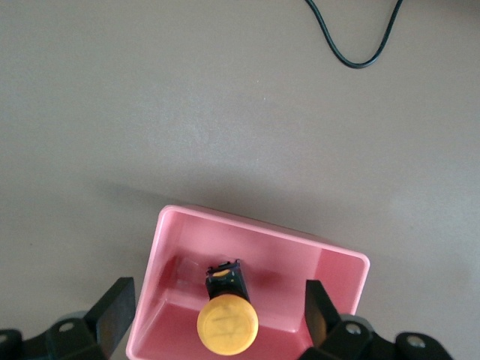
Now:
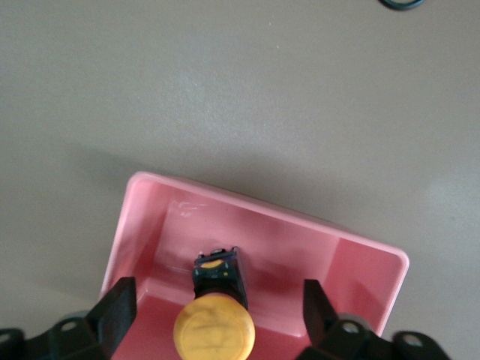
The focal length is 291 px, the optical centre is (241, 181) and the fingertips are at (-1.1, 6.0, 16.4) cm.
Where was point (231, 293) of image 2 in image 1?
[238, 294]
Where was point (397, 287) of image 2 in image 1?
[362, 284]
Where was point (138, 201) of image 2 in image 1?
[165, 228]
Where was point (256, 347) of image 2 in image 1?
[258, 338]
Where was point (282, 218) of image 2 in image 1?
[274, 235]
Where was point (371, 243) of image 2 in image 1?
[346, 251]
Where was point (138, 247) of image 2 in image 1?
[162, 264]
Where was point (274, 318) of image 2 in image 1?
[272, 317]
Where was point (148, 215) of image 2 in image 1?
[170, 238]
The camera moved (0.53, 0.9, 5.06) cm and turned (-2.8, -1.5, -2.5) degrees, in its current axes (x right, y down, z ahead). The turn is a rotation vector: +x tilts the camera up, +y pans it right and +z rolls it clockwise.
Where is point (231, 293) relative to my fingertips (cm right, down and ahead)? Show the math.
Same point in image 1: (238, 294)
Lens distortion: small
Without the rotation = (238, 294) rotated by (2.8, 1.5, 2.5) degrees = (241, 278)
Shift in y = 278 - 293 = -15 px
Pixels from centre = 278 - 181 = 97 px
Depth = (focal length · move down - pixels from centre · move ahead) / shift = (291 · 0.9 - 97 · 5.06) / (-15) = (261.9 - 490.82) / (-15) = -228.92 / (-15) = 15.3 cm
Right of the camera = (x - centre x) · depth / focal length = (231 - 241) · 15.3 / 291 = -0.5 cm
Down from the camera = (y - centre y) · depth / focal length = (293 - 181) · 15.3 / 291 = 5.9 cm
Offset = (right, down, depth) - fingertips = (-0.5, 5.9, 15.3) - (-1.1, 6.0, 16.4) = (0.6, -0.1, -1.1) cm
Between the fingers? yes
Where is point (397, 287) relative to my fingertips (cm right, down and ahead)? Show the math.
Same point in image 1: (362, 284)
Lens distortion: small
Without the rotation = (362, 284) rotated by (2.8, 1.5, 2.5) degrees = (365, 275)
Shift in x = 365 - 397 = -32 px
Pixels from centre = 365 - 241 = 124 px
Depth = (focal length · move right - pixels from centre · move ahead) / shift = (291 · 0.53 - 124 · 5.06) / (-32) = (154.23 - 627.44) / (-32) = -473.21 / (-32) = 14.8 cm
Right of the camera = (x - centre x) · depth / focal length = (397 - 241) · 14.8 / 291 = 7.9 cm
Down from the camera = (y - centre y) · depth / focal length = (287 - 181) · 14.8 / 291 = 5.4 cm
Offset = (right, down, depth) - fingertips = (7.9, 5.4, 14.8) - (-1.1, 6.0, 16.4) = (9.0, -0.6, -1.6) cm
Between the fingers? no
